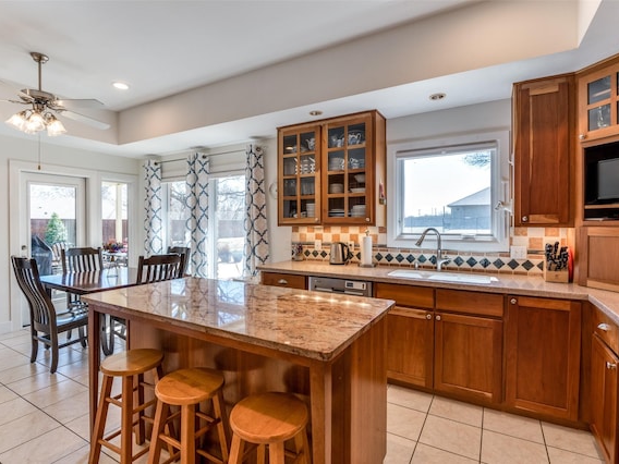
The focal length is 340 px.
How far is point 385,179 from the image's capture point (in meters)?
3.30

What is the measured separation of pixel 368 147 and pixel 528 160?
1240 millimetres

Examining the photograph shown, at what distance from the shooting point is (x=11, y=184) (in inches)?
160

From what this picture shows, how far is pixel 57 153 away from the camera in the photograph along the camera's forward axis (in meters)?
4.42

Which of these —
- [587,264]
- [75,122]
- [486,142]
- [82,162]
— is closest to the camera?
[587,264]

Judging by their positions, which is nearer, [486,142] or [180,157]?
[486,142]

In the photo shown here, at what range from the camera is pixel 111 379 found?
1763mm

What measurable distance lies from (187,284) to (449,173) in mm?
2454

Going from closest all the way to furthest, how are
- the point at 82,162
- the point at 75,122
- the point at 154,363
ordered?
1. the point at 154,363
2. the point at 75,122
3. the point at 82,162

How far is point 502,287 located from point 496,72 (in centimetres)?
145

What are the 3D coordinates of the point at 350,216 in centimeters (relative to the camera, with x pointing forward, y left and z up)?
(322, -39, 15)

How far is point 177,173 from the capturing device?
4.94 m

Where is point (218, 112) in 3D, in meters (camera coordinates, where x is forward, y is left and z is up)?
(3.37, 0.92, 1.20)

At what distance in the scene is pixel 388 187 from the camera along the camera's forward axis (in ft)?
10.9

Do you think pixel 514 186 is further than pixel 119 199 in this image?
No

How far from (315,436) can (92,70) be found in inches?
137

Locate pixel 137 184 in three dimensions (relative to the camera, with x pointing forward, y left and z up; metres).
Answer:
(5.40, 2.77, 0.76)

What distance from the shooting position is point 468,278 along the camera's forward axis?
269 centimetres

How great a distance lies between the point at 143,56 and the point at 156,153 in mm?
2231

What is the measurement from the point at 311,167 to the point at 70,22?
84.6 inches

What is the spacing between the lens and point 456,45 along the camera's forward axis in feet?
7.34

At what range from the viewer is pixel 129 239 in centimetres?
532

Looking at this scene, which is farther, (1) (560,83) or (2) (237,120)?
(2) (237,120)
